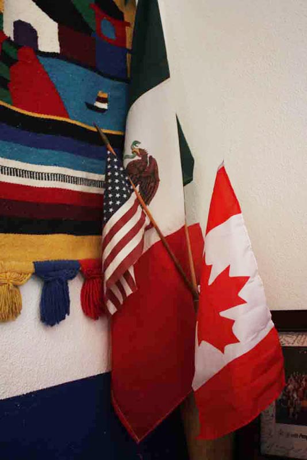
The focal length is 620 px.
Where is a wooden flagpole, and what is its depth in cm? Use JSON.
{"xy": [156, 225], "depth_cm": 111.2}
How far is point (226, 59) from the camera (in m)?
1.256
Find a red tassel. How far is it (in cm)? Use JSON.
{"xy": [92, 288], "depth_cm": 107.8}
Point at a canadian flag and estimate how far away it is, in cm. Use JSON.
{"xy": [231, 325], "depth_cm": 99.3}
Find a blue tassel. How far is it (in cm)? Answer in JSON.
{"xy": [55, 288], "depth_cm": 101.5}
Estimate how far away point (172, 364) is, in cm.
108.4
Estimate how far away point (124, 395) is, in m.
1.085
